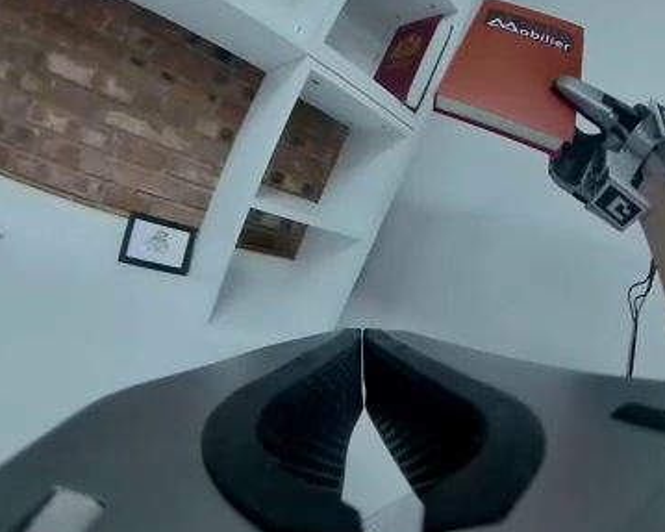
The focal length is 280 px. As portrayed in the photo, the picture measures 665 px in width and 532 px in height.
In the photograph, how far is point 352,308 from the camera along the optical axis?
3.574ft

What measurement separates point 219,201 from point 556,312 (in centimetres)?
79.5

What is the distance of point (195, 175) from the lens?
0.636 m

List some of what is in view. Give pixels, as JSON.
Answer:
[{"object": "exposed brick wall", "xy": [65, 104]}]

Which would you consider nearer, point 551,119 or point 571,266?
point 551,119

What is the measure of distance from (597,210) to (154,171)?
2.698 ft

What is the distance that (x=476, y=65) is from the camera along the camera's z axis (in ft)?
0.878

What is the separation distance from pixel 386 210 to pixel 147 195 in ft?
1.864

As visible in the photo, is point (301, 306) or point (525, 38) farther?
point (301, 306)

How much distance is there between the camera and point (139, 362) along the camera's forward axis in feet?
1.216

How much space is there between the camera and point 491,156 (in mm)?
709

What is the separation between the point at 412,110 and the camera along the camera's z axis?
0.502m

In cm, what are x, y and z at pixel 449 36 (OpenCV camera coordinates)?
(25.4, -49.1, 44.4)

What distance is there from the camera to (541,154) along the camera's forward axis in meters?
0.592

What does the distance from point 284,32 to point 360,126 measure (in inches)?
13.53

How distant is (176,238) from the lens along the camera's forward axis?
603mm

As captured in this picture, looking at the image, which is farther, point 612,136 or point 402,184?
point 402,184

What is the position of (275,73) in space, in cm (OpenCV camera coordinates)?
(-12.4, -37.8, 47.1)
